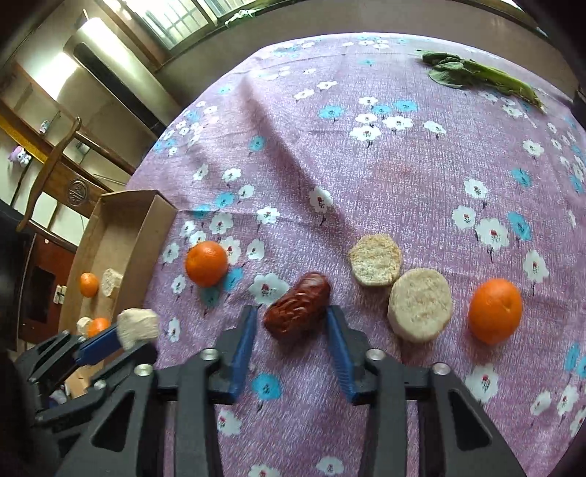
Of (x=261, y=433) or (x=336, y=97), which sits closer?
(x=261, y=433)

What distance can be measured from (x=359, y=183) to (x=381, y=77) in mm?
182

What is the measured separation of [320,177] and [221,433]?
206 millimetres

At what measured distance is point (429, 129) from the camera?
0.482ft

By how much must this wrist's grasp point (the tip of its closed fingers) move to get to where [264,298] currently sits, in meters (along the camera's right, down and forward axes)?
(-0.018, -0.007, 0.018)

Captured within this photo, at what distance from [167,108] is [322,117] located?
182.4 centimetres

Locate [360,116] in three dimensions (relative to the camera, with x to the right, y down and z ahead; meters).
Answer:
(0.068, -0.132, 0.182)

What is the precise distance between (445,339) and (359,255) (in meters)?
0.071

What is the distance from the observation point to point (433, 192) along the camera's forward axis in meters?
0.128

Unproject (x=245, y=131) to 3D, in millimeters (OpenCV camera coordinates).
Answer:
(-53, -146, 239)

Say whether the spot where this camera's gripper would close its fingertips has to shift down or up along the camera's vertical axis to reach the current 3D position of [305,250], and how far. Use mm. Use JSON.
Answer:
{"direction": "up", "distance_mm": 38}

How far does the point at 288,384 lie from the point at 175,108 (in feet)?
6.623

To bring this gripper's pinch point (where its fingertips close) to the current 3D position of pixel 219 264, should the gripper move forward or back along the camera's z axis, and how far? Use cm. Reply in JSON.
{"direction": "forward", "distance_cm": 2.8}

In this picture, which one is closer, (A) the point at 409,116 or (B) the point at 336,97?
(A) the point at 409,116

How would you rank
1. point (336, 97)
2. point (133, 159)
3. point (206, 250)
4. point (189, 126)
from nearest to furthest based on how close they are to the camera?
point (206, 250), point (336, 97), point (189, 126), point (133, 159)

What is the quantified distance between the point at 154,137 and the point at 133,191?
1.778m

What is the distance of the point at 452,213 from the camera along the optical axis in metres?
0.119

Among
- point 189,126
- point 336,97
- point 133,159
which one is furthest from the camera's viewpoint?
point 133,159

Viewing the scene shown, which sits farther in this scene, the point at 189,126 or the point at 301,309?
the point at 189,126

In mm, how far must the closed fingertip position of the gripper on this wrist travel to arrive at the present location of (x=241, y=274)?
53

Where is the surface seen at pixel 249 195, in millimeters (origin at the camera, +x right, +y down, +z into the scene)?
(-36, -51, 193)

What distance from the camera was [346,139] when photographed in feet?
0.576

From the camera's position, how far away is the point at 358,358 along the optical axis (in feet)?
0.254

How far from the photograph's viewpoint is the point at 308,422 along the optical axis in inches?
4.18

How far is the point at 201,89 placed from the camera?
131.0 centimetres

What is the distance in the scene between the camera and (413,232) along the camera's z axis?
12.6cm

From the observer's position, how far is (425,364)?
0.096 meters
